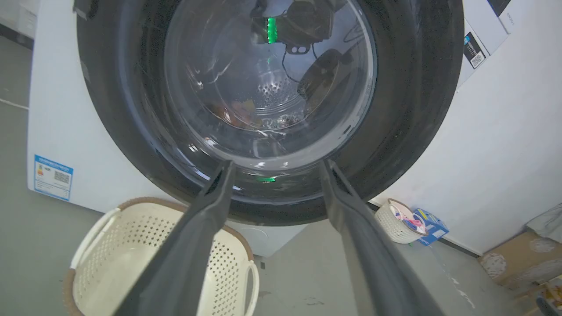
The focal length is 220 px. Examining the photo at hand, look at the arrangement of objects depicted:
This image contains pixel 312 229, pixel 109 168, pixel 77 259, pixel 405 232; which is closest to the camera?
pixel 77 259

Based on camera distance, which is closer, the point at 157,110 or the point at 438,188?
the point at 157,110

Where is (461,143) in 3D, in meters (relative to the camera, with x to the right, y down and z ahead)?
(0.983, -0.056, 1.123)

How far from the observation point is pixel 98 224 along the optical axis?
1.141 ft

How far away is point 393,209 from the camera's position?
1.305 meters

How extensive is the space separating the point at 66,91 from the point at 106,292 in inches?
14.89

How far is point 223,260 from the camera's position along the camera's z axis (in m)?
0.496

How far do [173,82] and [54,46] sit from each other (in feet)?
0.526

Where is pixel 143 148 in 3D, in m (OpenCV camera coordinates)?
(-0.217, -0.009, 0.338)

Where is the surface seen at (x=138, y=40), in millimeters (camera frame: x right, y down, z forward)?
(-180, -144, 265)

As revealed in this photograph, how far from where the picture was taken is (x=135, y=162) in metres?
0.350

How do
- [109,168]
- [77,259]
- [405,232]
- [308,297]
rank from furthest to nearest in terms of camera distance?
[405,232] → [308,297] → [109,168] → [77,259]

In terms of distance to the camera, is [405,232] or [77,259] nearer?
[77,259]

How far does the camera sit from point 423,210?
141.0 cm

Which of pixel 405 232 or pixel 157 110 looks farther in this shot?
pixel 405 232

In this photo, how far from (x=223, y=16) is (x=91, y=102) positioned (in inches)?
9.58

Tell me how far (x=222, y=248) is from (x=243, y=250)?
0.047m

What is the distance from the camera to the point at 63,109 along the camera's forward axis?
0.323 m

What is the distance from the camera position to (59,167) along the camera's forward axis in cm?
38.3

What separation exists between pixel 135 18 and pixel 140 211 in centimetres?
34.3

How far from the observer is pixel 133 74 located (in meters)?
0.283

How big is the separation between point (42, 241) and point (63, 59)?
1.219 ft

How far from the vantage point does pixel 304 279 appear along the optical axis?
28.20 inches
